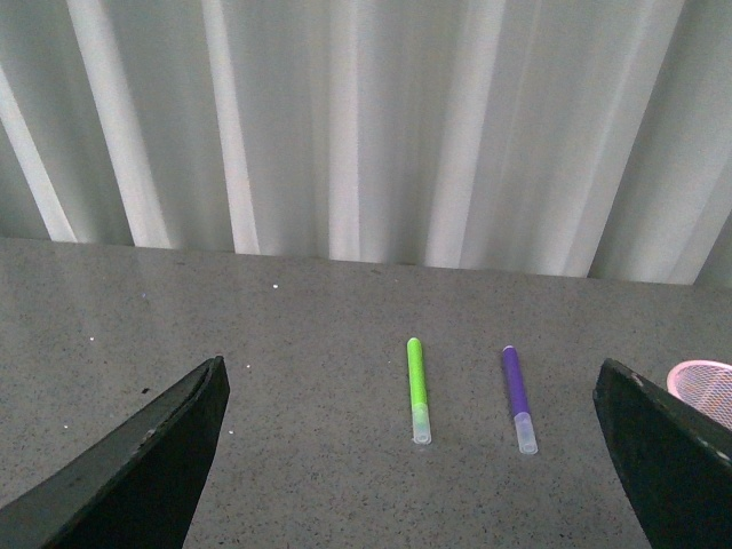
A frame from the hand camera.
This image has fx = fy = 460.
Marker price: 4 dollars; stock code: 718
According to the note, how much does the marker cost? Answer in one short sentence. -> The marker costs 4 dollars.
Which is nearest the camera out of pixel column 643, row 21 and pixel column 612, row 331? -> pixel column 643, row 21
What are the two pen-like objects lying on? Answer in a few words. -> A dark grey surface
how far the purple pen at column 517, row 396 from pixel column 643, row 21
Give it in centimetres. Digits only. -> 42.6
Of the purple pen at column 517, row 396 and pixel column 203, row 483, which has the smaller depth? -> pixel column 203, row 483
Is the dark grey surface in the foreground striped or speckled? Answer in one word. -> Speckled
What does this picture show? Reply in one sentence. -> Two marker-like sticks, one green and one purple, lie on a dark grey surface between black gripper fingers, with a pink object at the right edge and a pale curtain behind.
